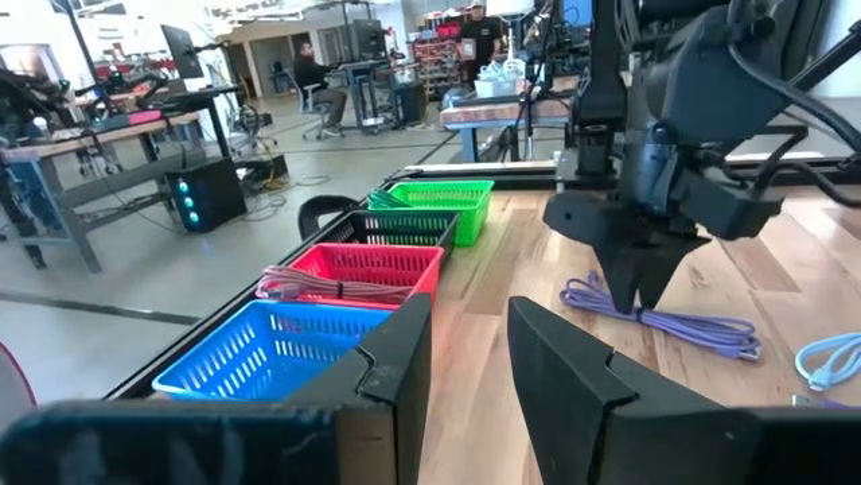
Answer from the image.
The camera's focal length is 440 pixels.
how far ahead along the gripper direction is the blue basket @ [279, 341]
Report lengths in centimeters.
25 cm
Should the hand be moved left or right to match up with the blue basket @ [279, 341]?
left
